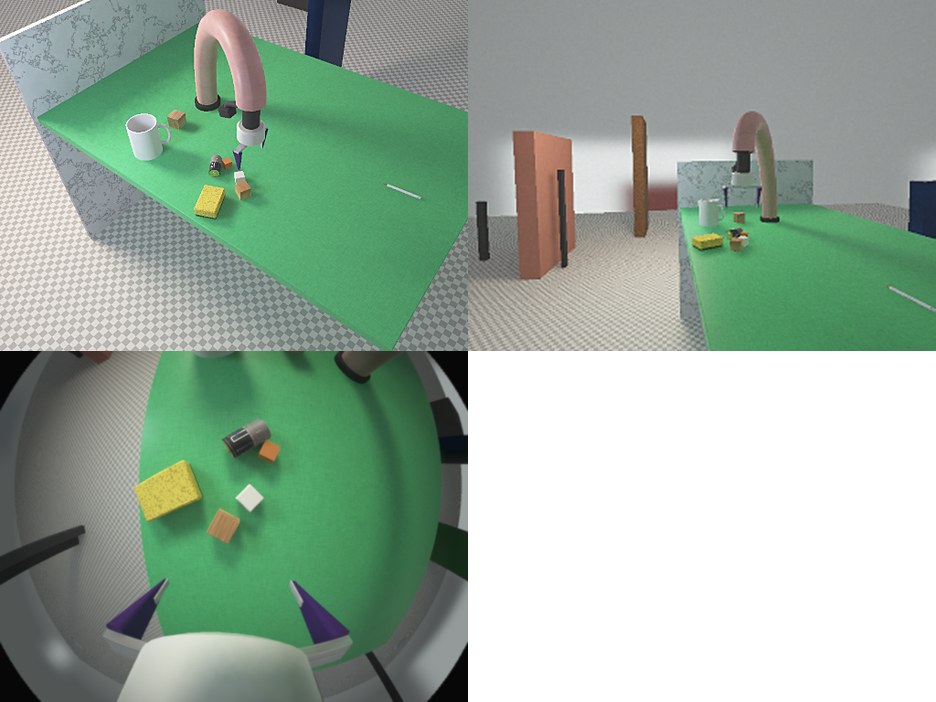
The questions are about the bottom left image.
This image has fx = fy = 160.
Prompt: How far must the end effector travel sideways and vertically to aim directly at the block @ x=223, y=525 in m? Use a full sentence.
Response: In the wrist camera view, aligning the jaws with the block @ x=223, y=525 takes a move of 0.01m left and 0.02m up.

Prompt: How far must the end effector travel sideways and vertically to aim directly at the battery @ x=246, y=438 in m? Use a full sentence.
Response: In the wrist camera view, aligning the jaws with the battery @ x=246, y=438 takes a move of 0.02m right and 0.13m up.

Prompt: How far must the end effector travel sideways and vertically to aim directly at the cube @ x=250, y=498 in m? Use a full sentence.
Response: In the wrist camera view, aligning the jaws with the cube @ x=250, y=498 takes a move of 0.02m right and 0.06m up.

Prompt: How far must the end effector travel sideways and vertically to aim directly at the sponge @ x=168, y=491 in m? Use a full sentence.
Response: In the wrist camera view, aligning the jaws with the sponge @ x=168, y=491 takes a move of 0.09m left and 0.07m up.

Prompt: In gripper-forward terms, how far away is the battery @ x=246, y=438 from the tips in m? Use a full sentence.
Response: In the gripper's forward direction, the gap from the tips to the battery @ x=246, y=438 measures 0.11m.

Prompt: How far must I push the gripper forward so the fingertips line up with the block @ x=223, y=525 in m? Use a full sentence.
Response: The approach-axis offset between the TCP and the block @ x=223, y=525 is 0.11m.

